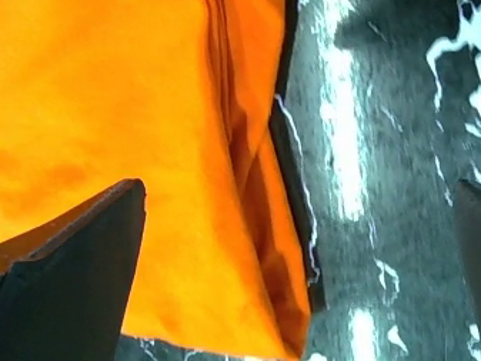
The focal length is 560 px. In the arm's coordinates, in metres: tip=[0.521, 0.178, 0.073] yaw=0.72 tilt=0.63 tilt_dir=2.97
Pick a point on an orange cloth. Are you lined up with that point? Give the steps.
Orange cloth: at (73, 33)
Spot straight below the gripper: (368, 113)
Offset right in the picture ≈ -0.100 m
Offset up in the picture ≈ 0.027 m
Picture right, in the arm's axes = (cos(yaw), sin(yaw)) = (cos(0.72), sin(0.72)) = (0.752, 0.659)
Picture up, in the arm's axes = (-sin(yaw), cos(yaw)) = (-0.659, 0.752)
Move = offset right * picture right + offset up * picture up = -0.100 * (0.752, 0.659) + 0.027 * (-0.659, 0.752) = (-0.093, -0.046) m
Target = tip + move = (0.521, 0.178) + (-0.093, -0.046) = (0.428, 0.132) m
Length of the move = sqrt((-0.093)^2 + (-0.046)^2) = 0.104 m
Lined up (within 0.02 m)? 0.104 >= 0.02, so no
